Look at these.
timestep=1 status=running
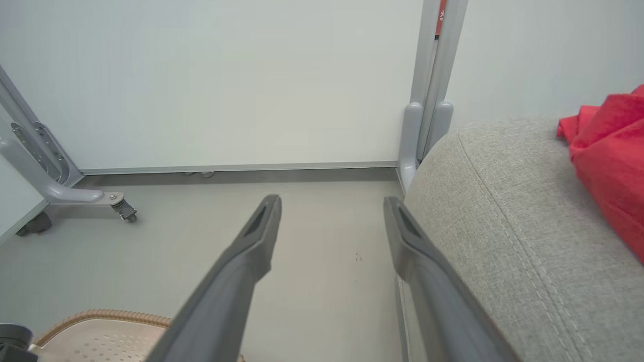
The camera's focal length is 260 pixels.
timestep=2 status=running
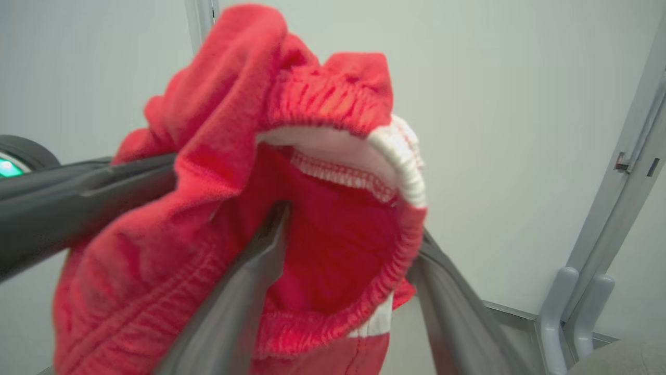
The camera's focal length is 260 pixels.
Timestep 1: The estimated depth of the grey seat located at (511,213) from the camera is 7.3 inches.
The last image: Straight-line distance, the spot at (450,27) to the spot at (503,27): 3.6 inches.
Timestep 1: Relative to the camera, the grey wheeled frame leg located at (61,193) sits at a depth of 24.5 inches.
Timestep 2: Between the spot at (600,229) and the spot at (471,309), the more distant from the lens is the spot at (600,229).
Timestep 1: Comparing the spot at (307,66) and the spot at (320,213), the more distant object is the spot at (320,213).
